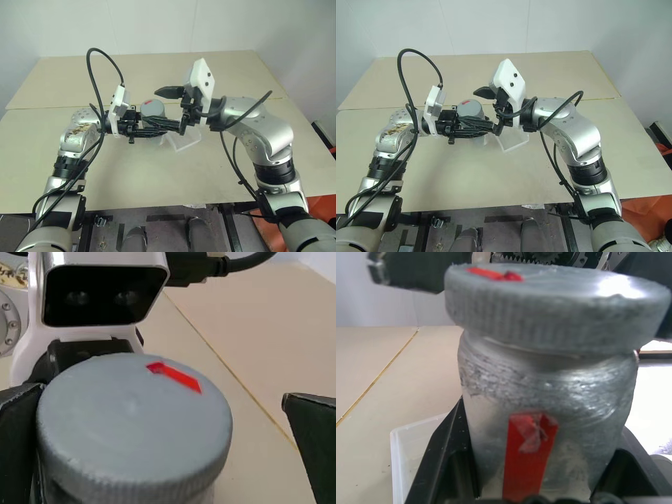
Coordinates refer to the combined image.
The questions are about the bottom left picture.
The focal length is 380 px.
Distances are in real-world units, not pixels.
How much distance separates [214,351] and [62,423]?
44.2cm

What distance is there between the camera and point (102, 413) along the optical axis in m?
0.088

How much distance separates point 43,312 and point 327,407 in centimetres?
9.8

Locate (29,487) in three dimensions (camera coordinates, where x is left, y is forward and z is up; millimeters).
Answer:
(31, 83, -24)

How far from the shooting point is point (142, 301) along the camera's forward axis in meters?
0.147

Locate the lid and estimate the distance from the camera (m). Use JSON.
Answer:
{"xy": [134, 413], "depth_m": 0.089}

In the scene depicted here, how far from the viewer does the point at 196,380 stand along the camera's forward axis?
0.341 ft

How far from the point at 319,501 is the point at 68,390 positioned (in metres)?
0.064

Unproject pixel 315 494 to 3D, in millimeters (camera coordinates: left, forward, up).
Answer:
(-34, 92, -27)

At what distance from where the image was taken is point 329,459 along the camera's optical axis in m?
0.085

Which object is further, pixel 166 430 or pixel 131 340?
pixel 131 340

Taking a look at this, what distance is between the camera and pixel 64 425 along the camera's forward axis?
3.29 inches

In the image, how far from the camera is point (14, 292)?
20.7 centimetres

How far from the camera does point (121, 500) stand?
75 millimetres

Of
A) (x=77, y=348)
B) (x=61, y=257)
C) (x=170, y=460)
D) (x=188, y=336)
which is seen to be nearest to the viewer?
(x=170, y=460)

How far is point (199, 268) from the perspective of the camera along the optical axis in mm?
158

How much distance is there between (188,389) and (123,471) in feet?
0.106

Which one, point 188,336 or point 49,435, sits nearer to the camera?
point 49,435
